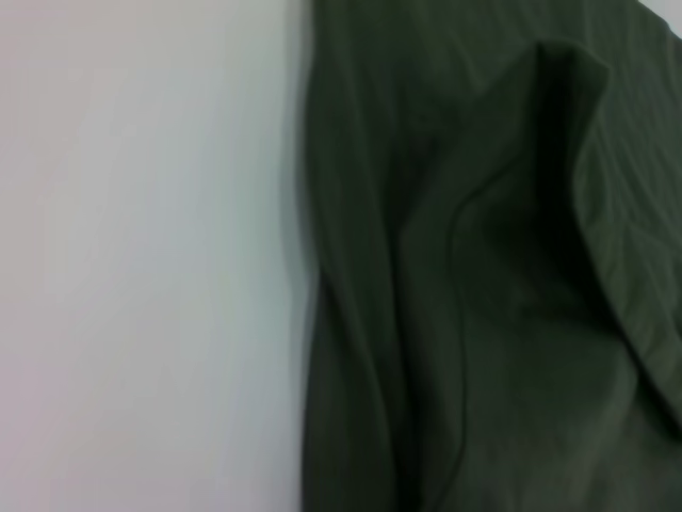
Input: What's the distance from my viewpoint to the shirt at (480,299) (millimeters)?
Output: 251 mm.
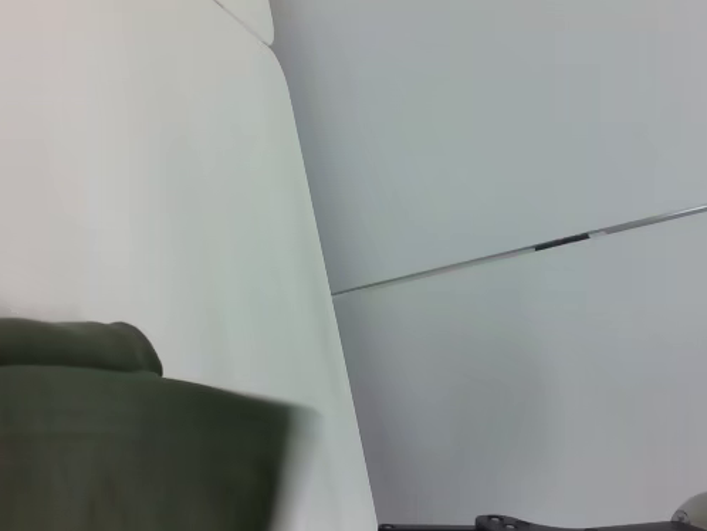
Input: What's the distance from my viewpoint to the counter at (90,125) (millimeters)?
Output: 387 mm.
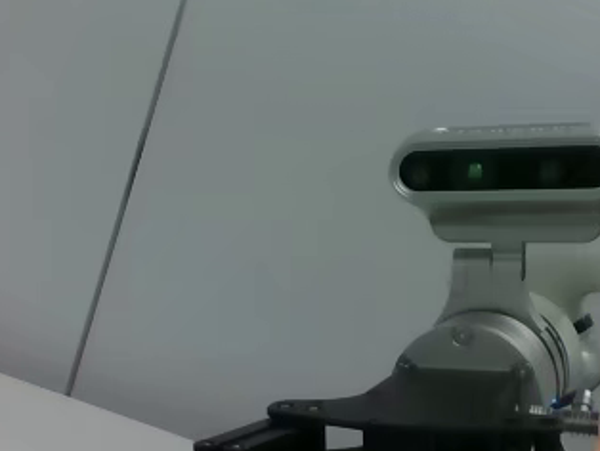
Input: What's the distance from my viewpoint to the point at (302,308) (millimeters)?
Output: 868 mm.
